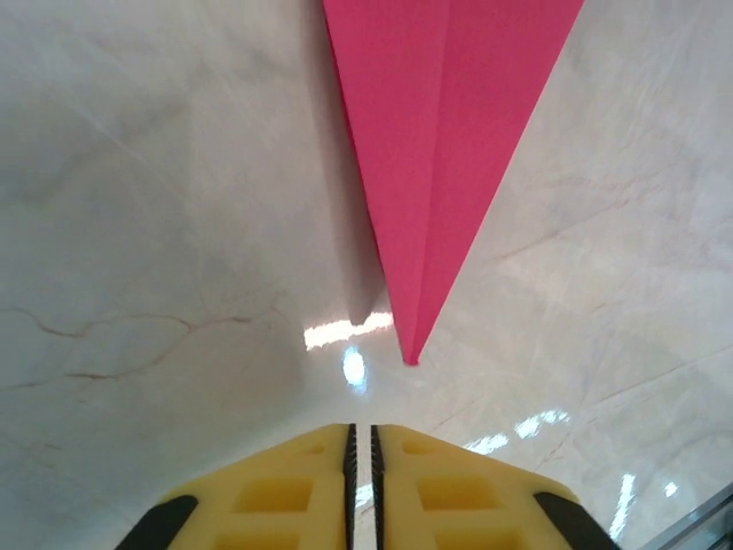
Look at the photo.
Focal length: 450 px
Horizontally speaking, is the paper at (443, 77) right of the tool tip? Yes
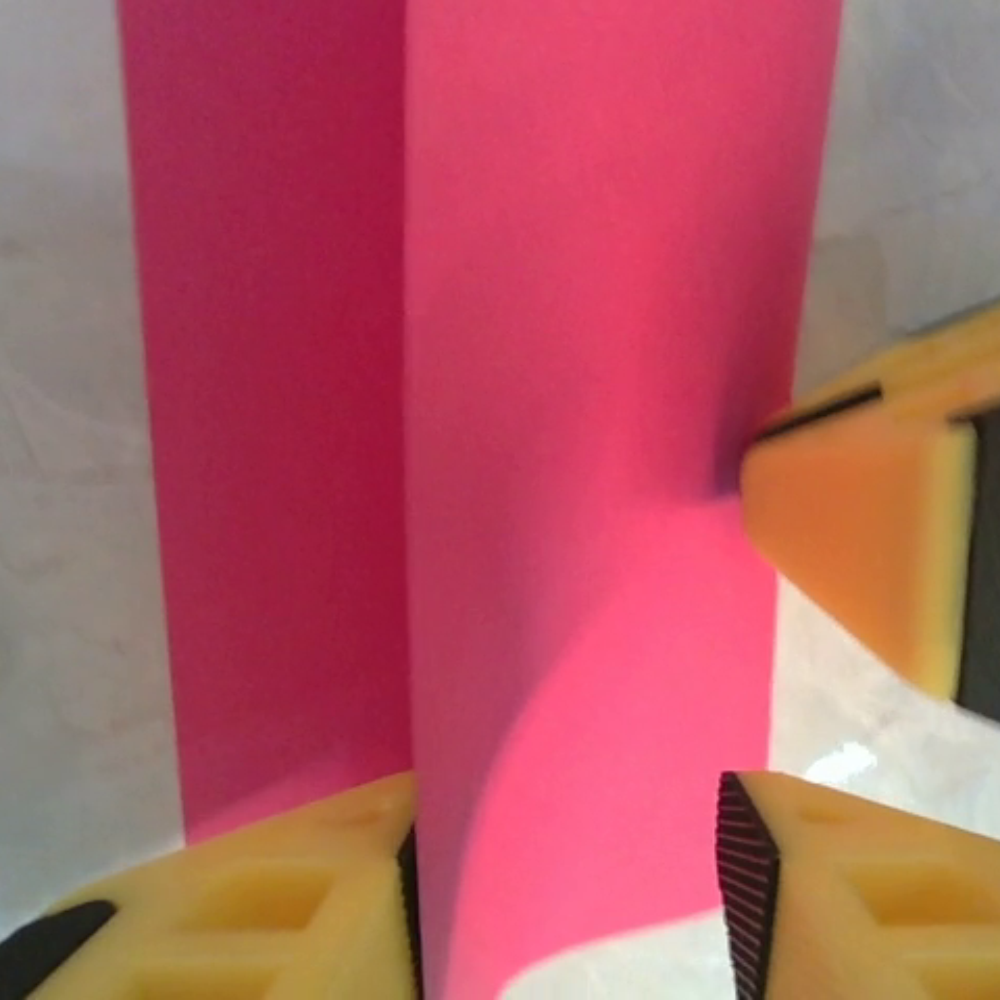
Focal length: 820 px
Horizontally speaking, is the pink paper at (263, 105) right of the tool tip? No
